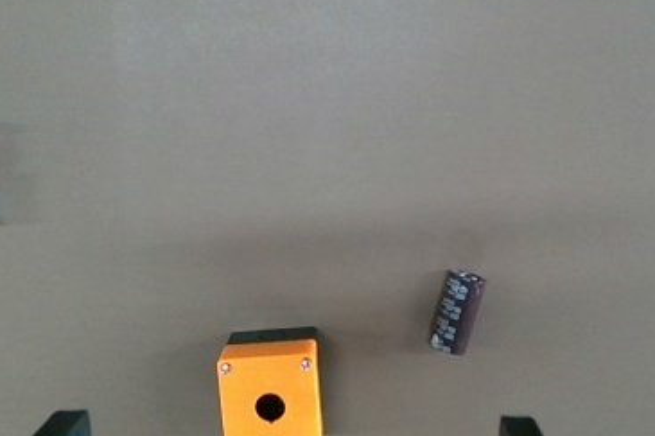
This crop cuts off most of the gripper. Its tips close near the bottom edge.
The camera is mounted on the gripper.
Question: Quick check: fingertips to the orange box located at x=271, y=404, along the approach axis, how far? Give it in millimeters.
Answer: about 342 mm

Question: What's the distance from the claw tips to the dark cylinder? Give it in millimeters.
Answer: about 390 mm

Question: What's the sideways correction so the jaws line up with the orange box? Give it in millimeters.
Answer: left by 43 mm

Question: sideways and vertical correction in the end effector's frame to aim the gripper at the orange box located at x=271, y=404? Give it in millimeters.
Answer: left by 43 mm, down by 149 mm

